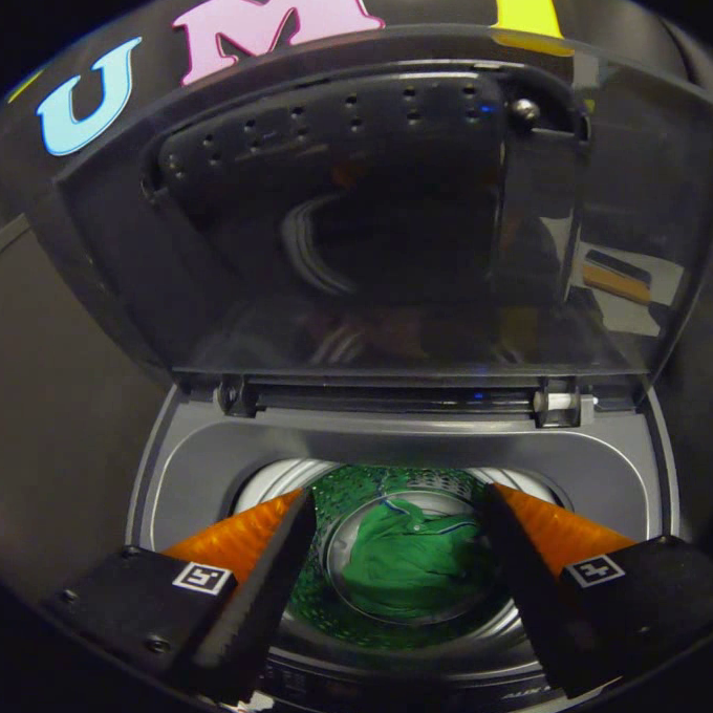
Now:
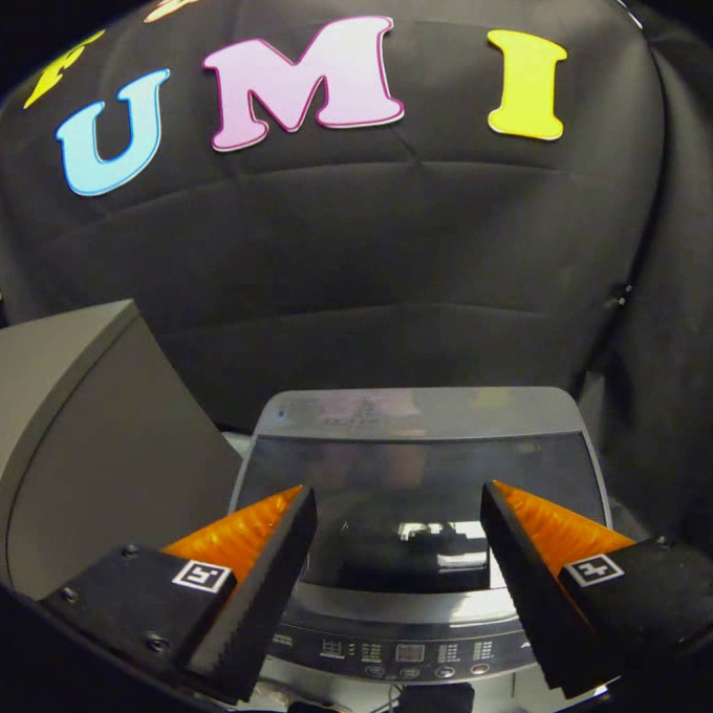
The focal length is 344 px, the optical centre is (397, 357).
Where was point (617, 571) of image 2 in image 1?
on the gripper
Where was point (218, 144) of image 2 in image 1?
[187, 82]
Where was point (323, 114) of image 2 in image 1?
[295, 38]
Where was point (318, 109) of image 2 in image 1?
[289, 35]
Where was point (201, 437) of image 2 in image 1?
[110, 378]
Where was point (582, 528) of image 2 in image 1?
on the gripper
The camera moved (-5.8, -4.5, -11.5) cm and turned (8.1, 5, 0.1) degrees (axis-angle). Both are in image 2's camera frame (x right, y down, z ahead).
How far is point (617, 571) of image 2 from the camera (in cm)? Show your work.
In image 1: it moves with the camera, so can't triangulate
Depth ≈ 5.7 cm
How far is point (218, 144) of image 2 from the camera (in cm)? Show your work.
In image 1: (187, 82)
Lens distortion: too large to triangulate
Depth ≈ 44.5 cm
